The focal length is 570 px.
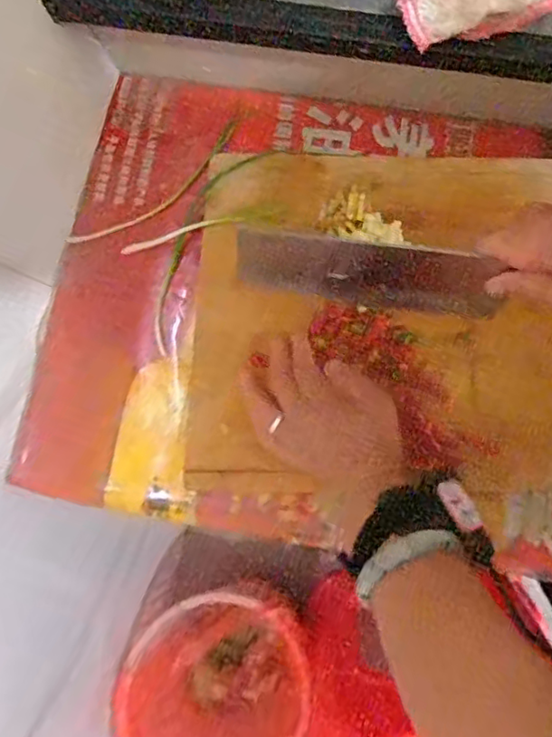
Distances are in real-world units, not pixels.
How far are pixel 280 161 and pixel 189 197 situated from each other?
0.093m

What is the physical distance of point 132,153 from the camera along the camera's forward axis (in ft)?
1.824

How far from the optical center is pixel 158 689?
0.967 metres

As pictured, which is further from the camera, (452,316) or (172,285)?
(172,285)

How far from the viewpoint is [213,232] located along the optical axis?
52.3cm

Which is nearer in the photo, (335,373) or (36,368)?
(335,373)

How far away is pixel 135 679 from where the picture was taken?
0.956m

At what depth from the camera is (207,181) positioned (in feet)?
1.743

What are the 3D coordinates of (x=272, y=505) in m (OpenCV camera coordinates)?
(0.003, 0.108, 0.508)

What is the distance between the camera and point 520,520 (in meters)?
0.484

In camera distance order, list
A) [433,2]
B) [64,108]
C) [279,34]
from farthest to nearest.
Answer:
[64,108] > [279,34] > [433,2]

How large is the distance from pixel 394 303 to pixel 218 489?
212 mm

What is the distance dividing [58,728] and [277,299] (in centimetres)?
109.7

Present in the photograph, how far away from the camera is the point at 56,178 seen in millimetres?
541

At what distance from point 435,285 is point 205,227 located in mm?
216

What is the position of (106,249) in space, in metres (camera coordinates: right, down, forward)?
(-0.153, -0.117, 0.549)

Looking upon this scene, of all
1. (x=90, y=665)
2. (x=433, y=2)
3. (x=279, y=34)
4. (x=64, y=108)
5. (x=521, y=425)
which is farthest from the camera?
(x=90, y=665)

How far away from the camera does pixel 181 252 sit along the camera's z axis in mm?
537

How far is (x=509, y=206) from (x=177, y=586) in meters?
0.882

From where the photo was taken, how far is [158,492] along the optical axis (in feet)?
1.697

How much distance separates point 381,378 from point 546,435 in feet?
0.491

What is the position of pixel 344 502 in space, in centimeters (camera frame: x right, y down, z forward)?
(6.1, 10.5, 49.4)

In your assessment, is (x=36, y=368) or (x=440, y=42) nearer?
(x=440, y=42)
